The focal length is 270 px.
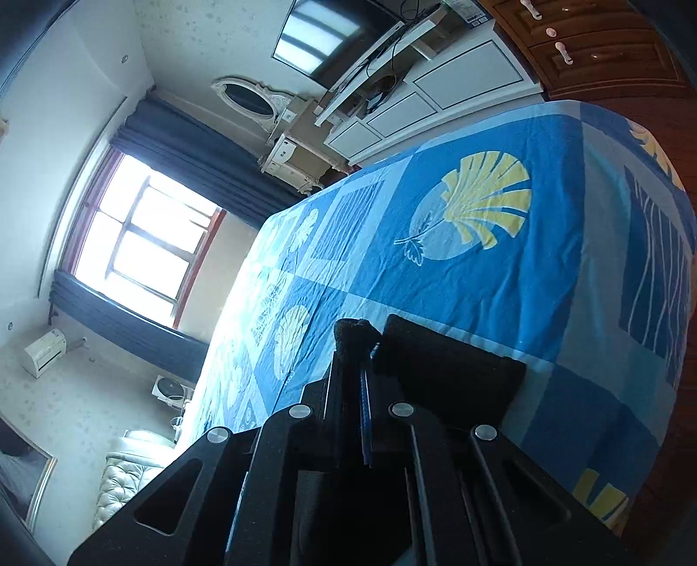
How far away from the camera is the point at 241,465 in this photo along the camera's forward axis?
0.205ft

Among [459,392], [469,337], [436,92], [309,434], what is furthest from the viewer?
[436,92]

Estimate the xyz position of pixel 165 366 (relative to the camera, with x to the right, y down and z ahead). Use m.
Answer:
(-2.198, 0.882, 2.492)

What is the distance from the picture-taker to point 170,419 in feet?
6.669

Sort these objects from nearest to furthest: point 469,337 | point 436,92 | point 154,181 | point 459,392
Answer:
point 459,392
point 469,337
point 436,92
point 154,181

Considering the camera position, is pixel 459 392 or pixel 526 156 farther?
pixel 526 156

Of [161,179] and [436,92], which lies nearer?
[436,92]

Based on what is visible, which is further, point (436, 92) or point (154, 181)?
point (154, 181)

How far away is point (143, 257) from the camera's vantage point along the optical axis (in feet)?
8.169

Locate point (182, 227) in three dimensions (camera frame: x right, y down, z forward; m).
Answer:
(-2.055, -0.775, 2.707)

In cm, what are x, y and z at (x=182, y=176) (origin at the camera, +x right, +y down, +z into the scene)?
(-191.8, -129.8, 236.7)

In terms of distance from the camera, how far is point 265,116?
7.469ft

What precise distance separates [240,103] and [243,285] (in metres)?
2.366

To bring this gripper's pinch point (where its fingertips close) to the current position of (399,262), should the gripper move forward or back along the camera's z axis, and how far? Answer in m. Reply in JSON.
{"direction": "forward", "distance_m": 0.121}

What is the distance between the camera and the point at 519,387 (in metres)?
0.110

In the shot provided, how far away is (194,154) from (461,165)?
10.631 feet

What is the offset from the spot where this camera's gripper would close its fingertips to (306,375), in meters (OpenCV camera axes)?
(-0.055, 0.065, 0.180)

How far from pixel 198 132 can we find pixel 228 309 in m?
2.577

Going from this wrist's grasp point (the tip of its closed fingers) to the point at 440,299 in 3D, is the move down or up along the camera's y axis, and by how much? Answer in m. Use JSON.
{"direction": "up", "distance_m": 0.030}

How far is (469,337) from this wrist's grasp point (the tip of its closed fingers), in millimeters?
77

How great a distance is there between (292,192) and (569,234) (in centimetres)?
322.3

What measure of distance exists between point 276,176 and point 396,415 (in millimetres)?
3172

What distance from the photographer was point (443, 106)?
0.972 meters

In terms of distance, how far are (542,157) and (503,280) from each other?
110 millimetres

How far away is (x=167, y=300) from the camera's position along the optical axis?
2689 millimetres

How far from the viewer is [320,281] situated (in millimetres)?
397

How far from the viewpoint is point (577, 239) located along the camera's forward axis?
0.111 metres
